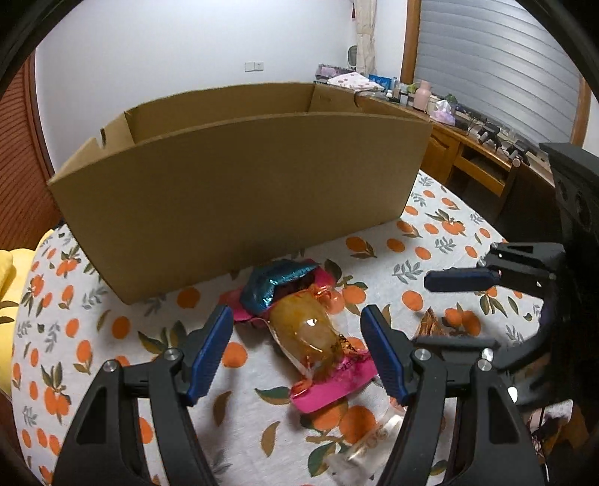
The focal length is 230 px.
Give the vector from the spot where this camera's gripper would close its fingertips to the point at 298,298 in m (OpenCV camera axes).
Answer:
(0.001, -0.004, 0.010)

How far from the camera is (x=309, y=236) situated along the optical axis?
202mm

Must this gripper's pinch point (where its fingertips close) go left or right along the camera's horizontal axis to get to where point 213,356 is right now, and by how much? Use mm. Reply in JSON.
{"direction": "left", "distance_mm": 35}

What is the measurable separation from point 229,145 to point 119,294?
0.472ft

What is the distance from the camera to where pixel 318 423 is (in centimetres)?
10.9

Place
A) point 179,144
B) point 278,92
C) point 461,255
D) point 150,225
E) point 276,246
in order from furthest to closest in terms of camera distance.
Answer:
point 278,92, point 461,255, point 276,246, point 150,225, point 179,144

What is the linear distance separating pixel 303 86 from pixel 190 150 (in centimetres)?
29.9

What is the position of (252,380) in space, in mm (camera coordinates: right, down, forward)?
(-29, 85, 128)

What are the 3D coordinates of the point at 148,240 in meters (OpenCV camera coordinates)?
(-0.096, -0.005, 0.126)

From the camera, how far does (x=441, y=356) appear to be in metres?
0.096

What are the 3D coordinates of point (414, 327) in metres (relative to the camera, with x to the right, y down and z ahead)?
(0.094, 0.064, 0.159)

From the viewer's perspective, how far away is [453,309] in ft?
0.557

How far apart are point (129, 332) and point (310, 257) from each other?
0.560 ft

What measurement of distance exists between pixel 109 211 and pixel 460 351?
209 millimetres

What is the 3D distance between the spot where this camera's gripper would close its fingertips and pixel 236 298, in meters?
0.062

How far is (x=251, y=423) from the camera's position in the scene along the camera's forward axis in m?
0.107

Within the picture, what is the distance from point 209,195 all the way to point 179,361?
0.095 metres

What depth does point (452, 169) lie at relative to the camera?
1.045 meters

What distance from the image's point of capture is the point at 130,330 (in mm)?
138

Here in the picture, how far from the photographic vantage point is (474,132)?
1.044 m

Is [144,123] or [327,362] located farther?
[144,123]

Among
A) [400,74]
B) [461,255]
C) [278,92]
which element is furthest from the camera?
[400,74]

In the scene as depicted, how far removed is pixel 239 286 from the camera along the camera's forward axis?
18.0 cm

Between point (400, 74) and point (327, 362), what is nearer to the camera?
point (327, 362)

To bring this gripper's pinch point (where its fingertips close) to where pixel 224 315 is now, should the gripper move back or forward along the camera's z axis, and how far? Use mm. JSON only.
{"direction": "back", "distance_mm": 28}

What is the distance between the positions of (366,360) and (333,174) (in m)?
0.130

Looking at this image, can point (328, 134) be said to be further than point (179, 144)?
Yes
